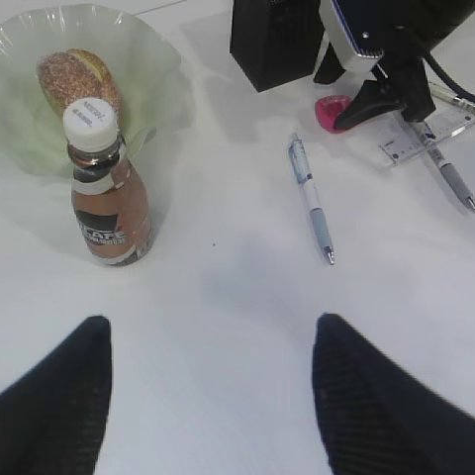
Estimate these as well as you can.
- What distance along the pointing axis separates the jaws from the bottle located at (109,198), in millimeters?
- 223 millimeters
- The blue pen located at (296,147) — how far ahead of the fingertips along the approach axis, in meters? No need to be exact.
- 0.38 meters
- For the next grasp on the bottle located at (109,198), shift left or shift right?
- left
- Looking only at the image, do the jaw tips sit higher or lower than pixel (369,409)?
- higher
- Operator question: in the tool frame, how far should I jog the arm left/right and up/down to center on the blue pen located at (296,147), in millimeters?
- right 88 millimeters, down 34 millimeters
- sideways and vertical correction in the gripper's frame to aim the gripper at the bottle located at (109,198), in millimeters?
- left 70 millimeters, down 35 millimeters
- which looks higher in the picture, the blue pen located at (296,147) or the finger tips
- the blue pen located at (296,147)
